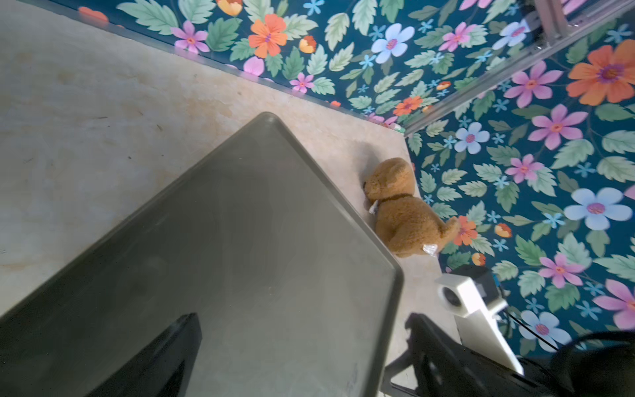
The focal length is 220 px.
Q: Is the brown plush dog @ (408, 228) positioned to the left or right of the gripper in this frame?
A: right
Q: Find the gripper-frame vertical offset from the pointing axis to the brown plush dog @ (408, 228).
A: down: 0.178m
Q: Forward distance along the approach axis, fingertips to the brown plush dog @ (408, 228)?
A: about 0.337m
